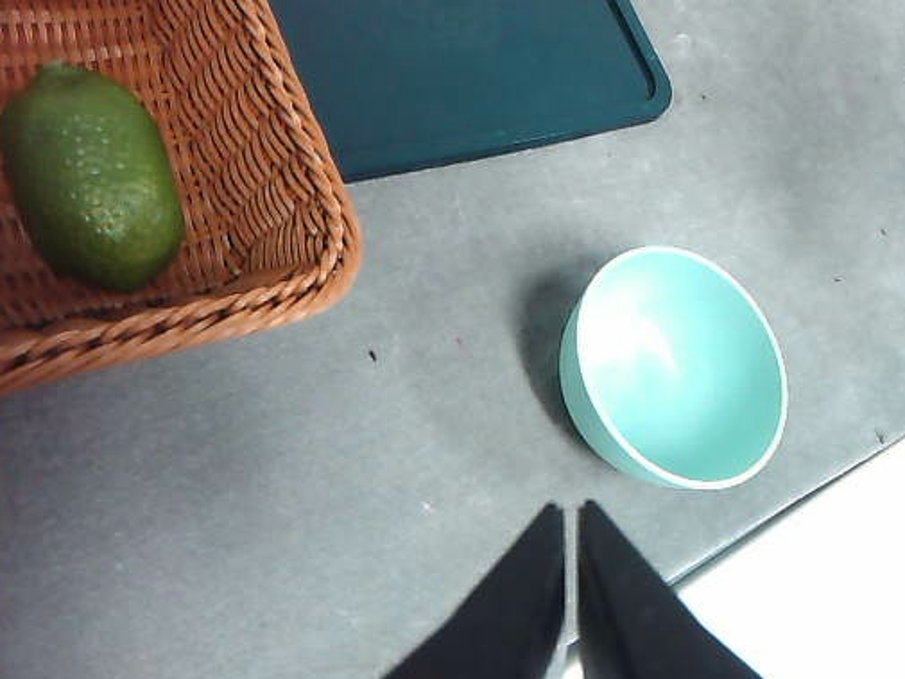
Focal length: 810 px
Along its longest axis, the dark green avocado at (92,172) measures 8.6 centimeters.
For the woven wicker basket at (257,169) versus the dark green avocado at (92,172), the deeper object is the woven wicker basket.
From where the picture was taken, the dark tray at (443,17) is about 45.9 centimeters away.
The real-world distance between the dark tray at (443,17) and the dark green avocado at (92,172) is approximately 23.8 centimeters.
